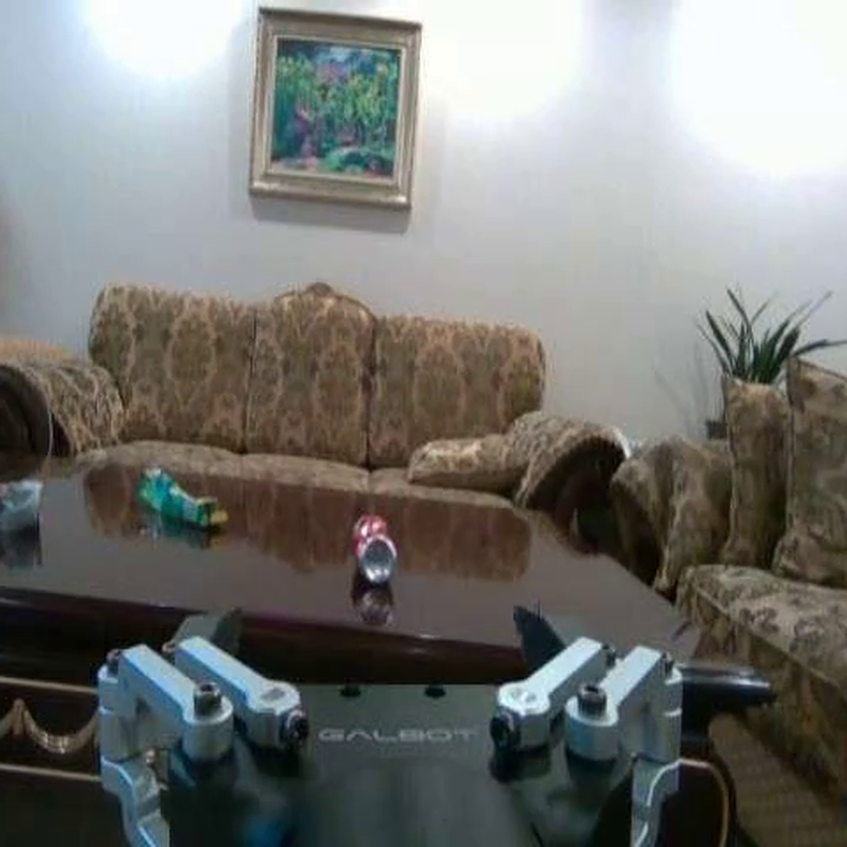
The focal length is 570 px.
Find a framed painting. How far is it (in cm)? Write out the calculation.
Location: (337, 74)
Endpoints: (254, 102), (416, 114)
Apparent span = sqrt((416 - 254)**2 + (114 - 102)**2) = 162 px
True span ~ 79.2 cm
Distance = focal length * true span / apparent span = 570 * 79.2 / 162 = 278.7 cm
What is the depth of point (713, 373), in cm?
277.5
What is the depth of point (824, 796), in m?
1.04
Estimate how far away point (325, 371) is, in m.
2.55
